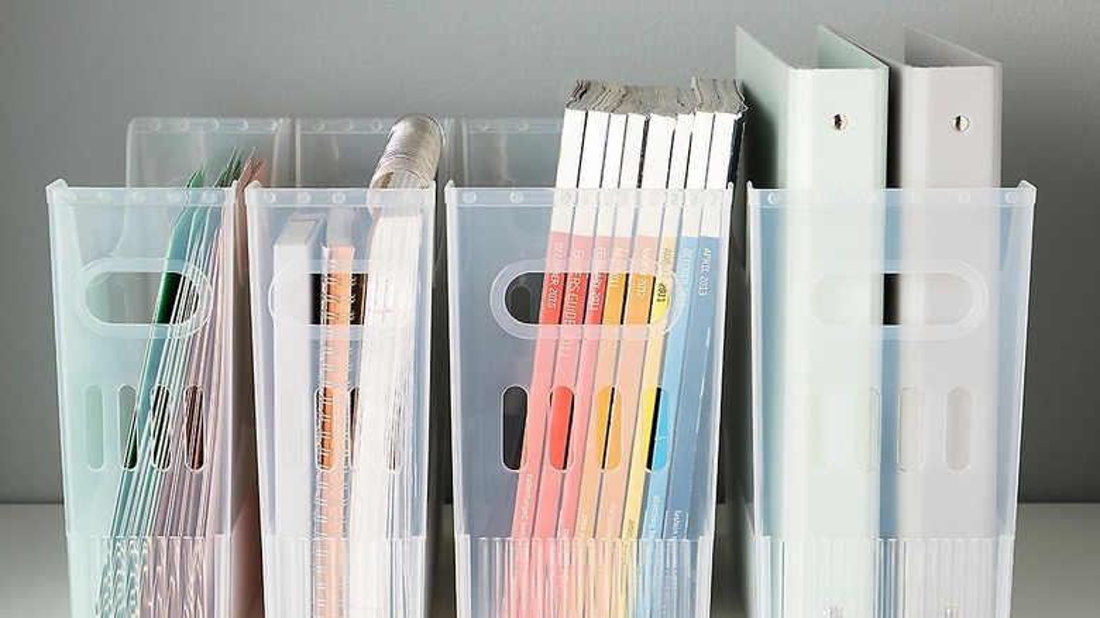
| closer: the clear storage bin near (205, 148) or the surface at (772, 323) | the surface at (772, 323) |
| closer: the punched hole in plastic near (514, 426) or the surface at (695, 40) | the punched hole in plastic near (514, 426) |
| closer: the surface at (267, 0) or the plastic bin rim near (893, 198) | the plastic bin rim near (893, 198) |
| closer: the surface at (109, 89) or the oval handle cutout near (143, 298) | the oval handle cutout near (143, 298) |
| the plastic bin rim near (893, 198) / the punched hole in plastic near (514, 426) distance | 0.8 ft |
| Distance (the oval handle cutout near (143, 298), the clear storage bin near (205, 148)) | 0.7 ft |
